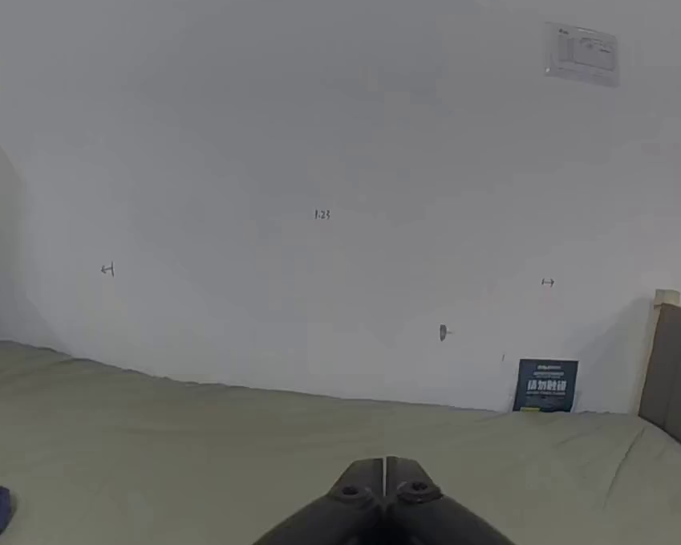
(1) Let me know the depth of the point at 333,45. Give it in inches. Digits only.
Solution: 43.5
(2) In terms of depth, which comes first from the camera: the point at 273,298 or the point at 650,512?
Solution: point at 650,512
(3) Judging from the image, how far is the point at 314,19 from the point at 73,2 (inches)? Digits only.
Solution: 33.1
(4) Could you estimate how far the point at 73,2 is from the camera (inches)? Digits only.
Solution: 45.9
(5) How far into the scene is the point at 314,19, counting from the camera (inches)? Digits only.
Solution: 43.3
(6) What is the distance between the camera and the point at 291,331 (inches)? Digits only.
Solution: 47.4
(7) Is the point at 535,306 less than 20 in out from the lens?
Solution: no
